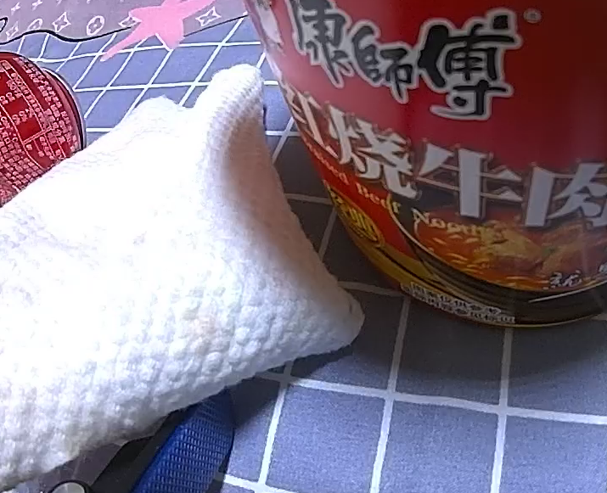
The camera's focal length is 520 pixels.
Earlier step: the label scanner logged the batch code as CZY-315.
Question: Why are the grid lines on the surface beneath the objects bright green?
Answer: The grid lines are not green; they are white.

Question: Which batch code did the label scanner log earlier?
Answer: CZY-315

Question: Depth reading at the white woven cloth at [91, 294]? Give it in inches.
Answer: About 3.8 in

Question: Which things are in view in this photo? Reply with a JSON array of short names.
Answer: ["instant noodle tub", "white textured cloth", "red can", "blue and black object", "grid-patterned table covering", "pink patterned item"]

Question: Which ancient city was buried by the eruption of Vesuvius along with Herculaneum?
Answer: Pompeii was buried along with Herculaneum in 79 AD.

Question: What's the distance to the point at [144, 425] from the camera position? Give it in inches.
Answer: About 3.8 in

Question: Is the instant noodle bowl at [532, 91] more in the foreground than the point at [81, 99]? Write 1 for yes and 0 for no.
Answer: 1

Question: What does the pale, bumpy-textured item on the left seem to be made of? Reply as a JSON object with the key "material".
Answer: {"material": "woven fabric"}

